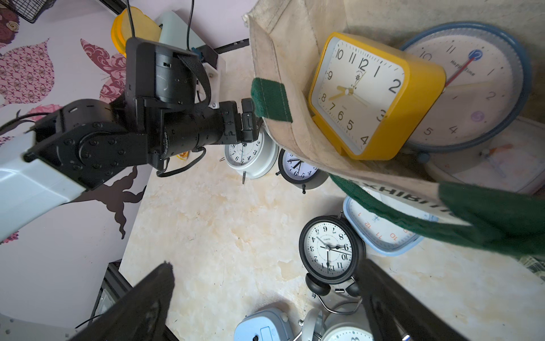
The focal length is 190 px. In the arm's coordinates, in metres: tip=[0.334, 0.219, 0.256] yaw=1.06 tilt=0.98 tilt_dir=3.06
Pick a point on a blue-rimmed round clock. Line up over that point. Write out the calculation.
Blue-rimmed round clock: pixel (483, 59)
Spot straight below the gripper: (347, 259)
Gap right in the picture ~ 0.169 m
Gap up in the picture ~ 0.177 m
Picture right, in the arm's axes = (cos(yaw), sin(yaw)) = (cos(1.06), sin(1.06)) = (0.489, 0.872)
Picture up, in the arm's axes = (-sin(yaw), cos(yaw)) = (-0.872, 0.489)
Move = gap right * picture right + gap up * picture up = 0.169 * (0.489, 0.872) + 0.177 * (-0.872, 0.489) = (-0.072, 0.234) m
Goal = tip + move = (0.334, 0.219) + (-0.072, 0.234) = (0.262, 0.453) m
Length of the move = sqrt((-0.072)**2 + 0.234**2) = 0.245 m
Lined up before the move (within 0.02 m)? 0.245 >= 0.02, so no
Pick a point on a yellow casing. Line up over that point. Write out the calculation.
Yellow casing: pixel (423, 85)
Spot straight below the gripper: (347, 259)
Gap right in the picture ~ 0.104 m
Gap up in the picture ~ 0.133 m
Picture right, in the arm's axes = (cos(yaw), sin(yaw)) = (cos(1.06), sin(1.06)) = (0.489, 0.872)
Picture up, in the arm's axes = (-sin(yaw), cos(yaw)) = (-0.872, 0.489)
Move = gap right * picture right + gap up * picture up = 0.104 * (0.489, 0.872) + 0.133 * (-0.872, 0.489) = (-0.065, 0.156) m
Goal = tip + move = (0.334, 0.219) + (-0.065, 0.156) = (0.269, 0.375) m
Length of the move = sqrt((-0.065)**2 + 0.156**2) = 0.169 m
Lined up before the move (within 0.02 m)? 0.169 >= 0.02, so no
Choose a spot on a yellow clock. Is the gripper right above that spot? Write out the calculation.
Yellow clock: pixel (375, 90)
Spot straight below the gripper: (347, 259)
Gap right in the picture ~ 0.070 m
Gap up in the picture ~ 0.151 m
Picture right, in the arm's axes = (cos(yaw), sin(yaw)) = (cos(1.06), sin(1.06)) = (0.489, 0.872)
Picture up, in the arm's axes = (-sin(yaw), cos(yaw)) = (-0.872, 0.489)
Move = gap right * picture right + gap up * picture up = 0.070 * (0.489, 0.872) + 0.151 * (-0.872, 0.489) = (-0.097, 0.135) m
Goal = tip + move = (0.334, 0.219) + (-0.097, 0.135) = (0.237, 0.354) m
Length of the move = sqrt((-0.097)**2 + 0.135**2) = 0.166 m
Lined up (within 0.02 m)? 0.166 >= 0.02, so no
